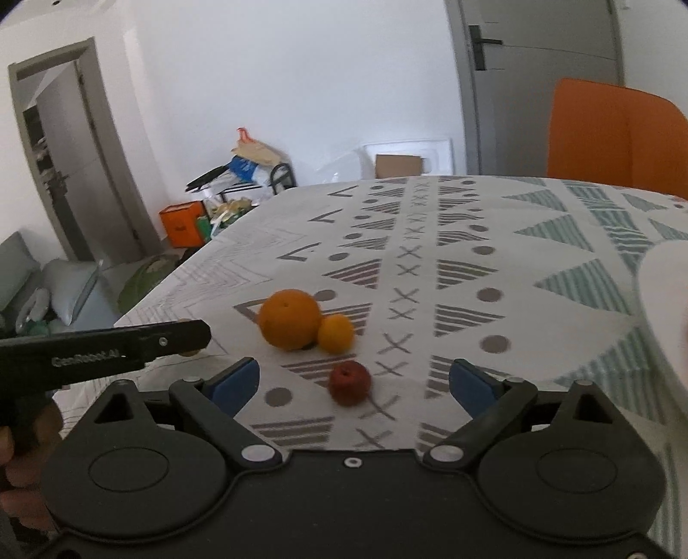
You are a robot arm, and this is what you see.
Question: Does the spot at (x=547, y=259) or the spot at (x=475, y=166) sit farther from the camera?
Answer: spot at (x=475, y=166)

Question: Find the depth of the spot at (x=168, y=53). (in feet) Roughly is fine.
Answer: 5

Question: Taking depth into account, what's the distance between the spot at (x=356, y=333) and the spot at (x=196, y=51), in feet? Roughly is fine.
Answer: 7

Question: Say whether the spot at (x=356, y=333) sits closer to the lens than the spot at (x=196, y=51) does.
Answer: Yes

Question: For my depth test, please say which of the spot at (x=478, y=188) and the spot at (x=155, y=128) is the farther object.
Answer: spot at (x=155, y=128)

